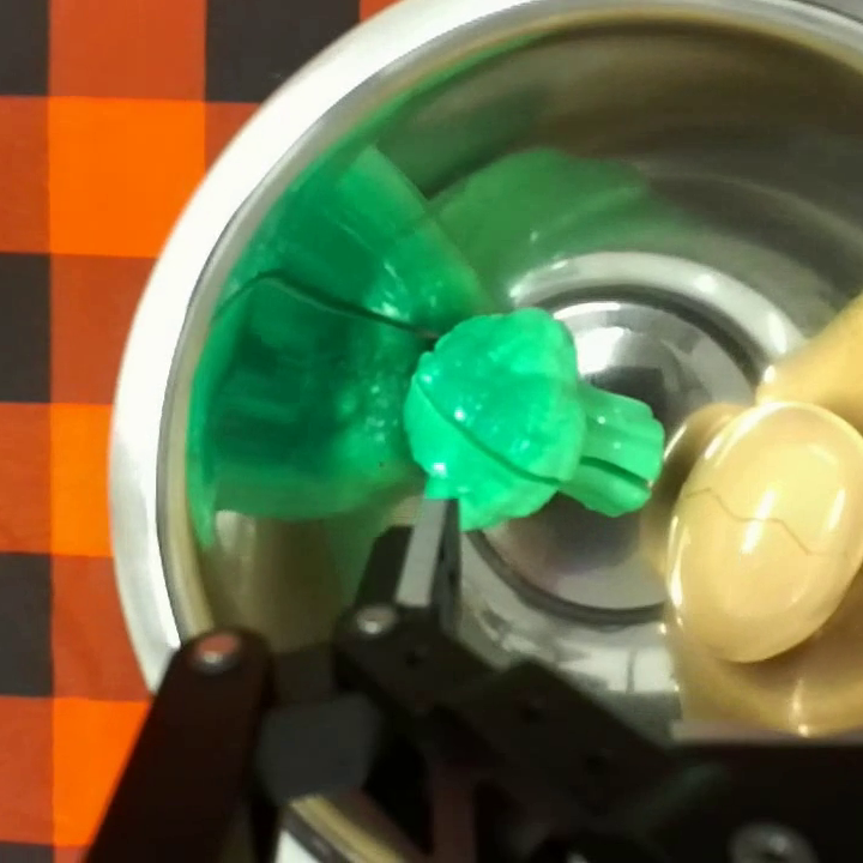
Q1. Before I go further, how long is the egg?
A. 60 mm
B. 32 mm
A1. A

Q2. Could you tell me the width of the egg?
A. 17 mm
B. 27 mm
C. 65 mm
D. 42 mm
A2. D

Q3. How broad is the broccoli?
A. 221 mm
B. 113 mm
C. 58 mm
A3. C

